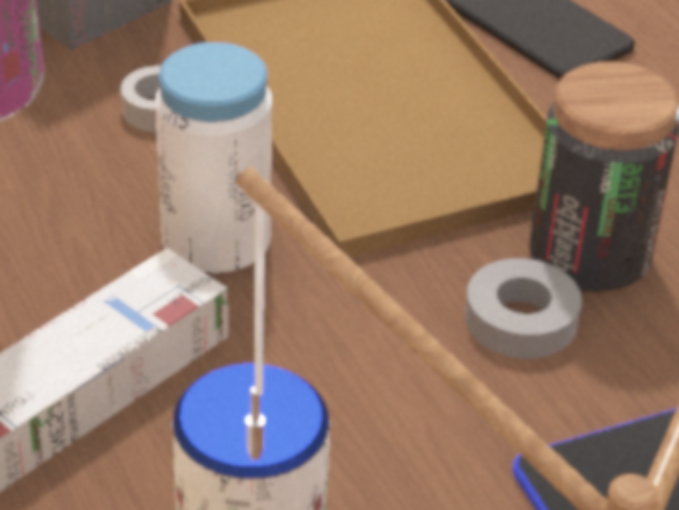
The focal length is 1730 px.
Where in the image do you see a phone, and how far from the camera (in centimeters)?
(531, 17), 125.5 centimeters

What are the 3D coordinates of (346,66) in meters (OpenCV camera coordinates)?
(0.005, -0.132, 1.213)

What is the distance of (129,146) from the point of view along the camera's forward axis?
114.1cm

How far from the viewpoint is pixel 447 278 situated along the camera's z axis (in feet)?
3.451

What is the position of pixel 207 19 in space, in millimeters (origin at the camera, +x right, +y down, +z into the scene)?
(-96, -171, 1253)

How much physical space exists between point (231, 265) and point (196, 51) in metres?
0.131

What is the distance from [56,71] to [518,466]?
46.9cm

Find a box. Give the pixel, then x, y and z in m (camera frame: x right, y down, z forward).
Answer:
(66, 378), at (-0.147, 0.066, 0.920)

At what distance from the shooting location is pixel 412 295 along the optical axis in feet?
3.410

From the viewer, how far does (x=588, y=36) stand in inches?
48.79

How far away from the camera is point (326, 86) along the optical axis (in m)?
1.194

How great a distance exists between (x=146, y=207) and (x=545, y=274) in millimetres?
255

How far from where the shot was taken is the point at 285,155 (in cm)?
111.3

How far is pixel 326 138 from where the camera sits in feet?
3.769

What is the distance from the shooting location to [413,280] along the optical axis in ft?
3.443
